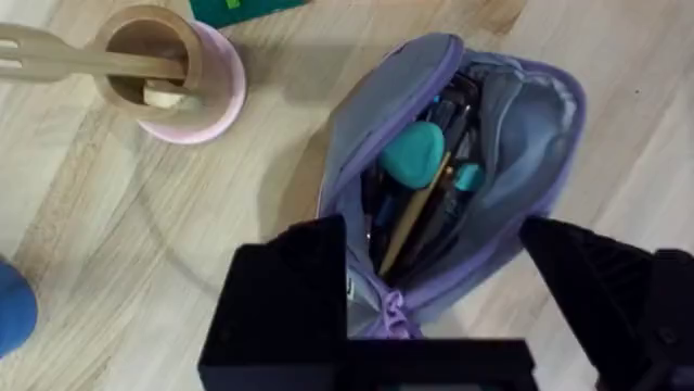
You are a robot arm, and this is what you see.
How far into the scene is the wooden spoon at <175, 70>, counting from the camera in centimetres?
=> ~21.8 centimeters
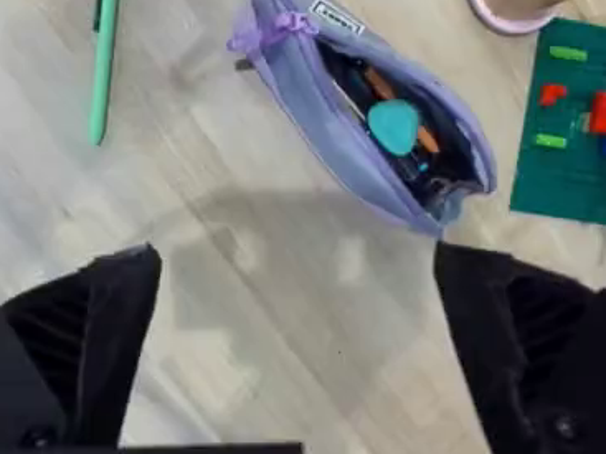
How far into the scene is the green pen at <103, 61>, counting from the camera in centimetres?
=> ~43.7 centimeters
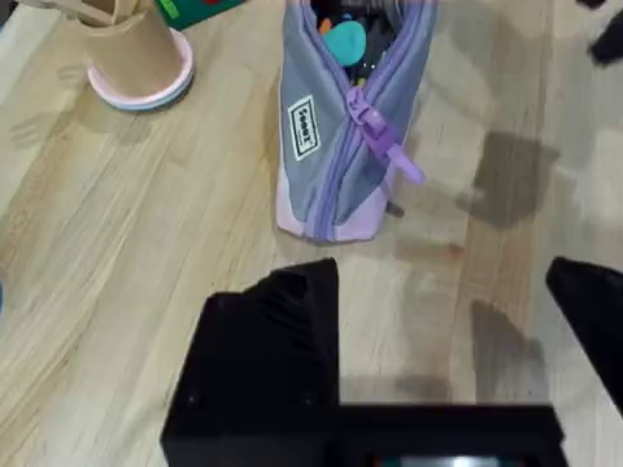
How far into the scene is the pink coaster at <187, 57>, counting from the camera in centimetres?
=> ~37.5 centimeters
